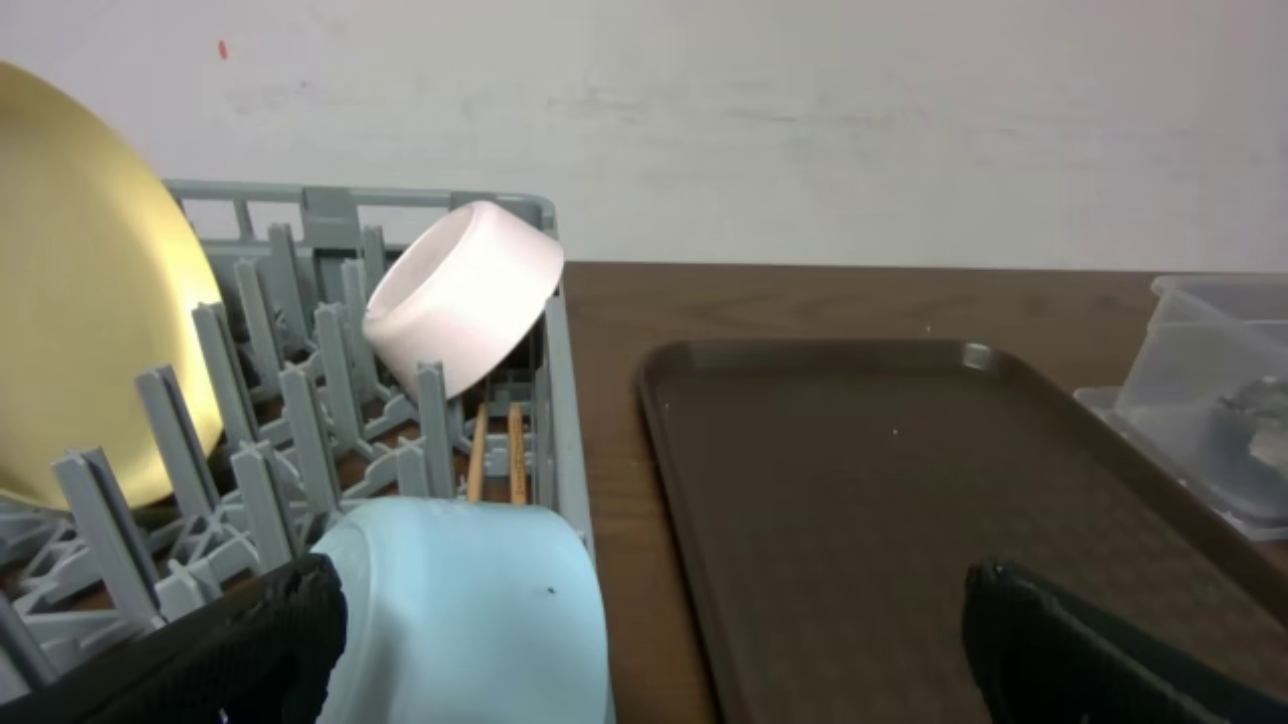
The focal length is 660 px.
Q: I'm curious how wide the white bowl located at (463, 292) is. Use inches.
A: 4.1
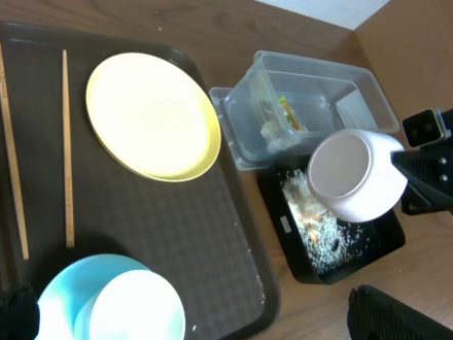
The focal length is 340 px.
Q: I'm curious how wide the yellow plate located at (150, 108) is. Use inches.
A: 7.2
